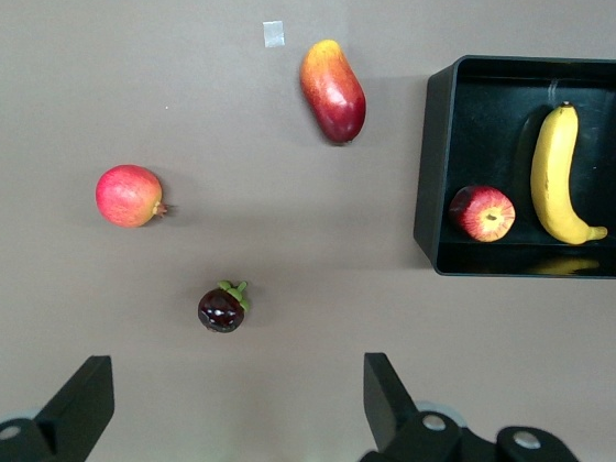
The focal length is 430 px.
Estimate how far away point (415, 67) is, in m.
0.533
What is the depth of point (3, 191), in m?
0.566
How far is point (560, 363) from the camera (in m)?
0.615
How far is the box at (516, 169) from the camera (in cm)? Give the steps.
Physical size ≈ 24.1 cm
Edges: (514, 276), (519, 58)
Size in pixels = √((519 - 514)² + (276 - 58)²) = 218 px
Depth = focal length × physical size / size in pixels = 430 × 24.1 / 218 = 47.5 cm
